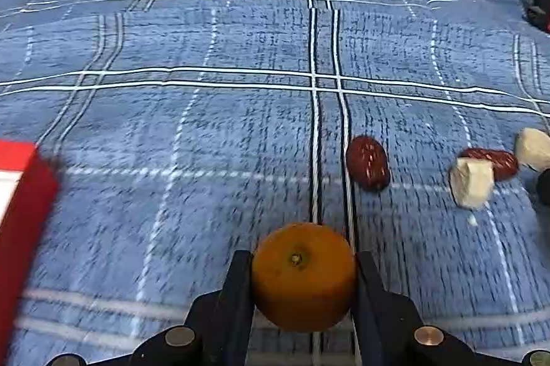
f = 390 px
Operator: A guess about which side of the red date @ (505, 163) the brown round fruit @ (366, 158) is on turned out incorrect. Which side was guessed, right or left?
Robot: right
Operator: If the red date and the brown round fruit @ (366, 158) traded places in a tray, with the red date moving to where the brown round fruit @ (366, 158) is, which way in the image would the red date move, right or left?
Robot: left
Operator: Pulled directly away from the camera, would the orange @ (304, 264) lead the way ahead of the brown round fruit @ (366, 158)?
Robot: no
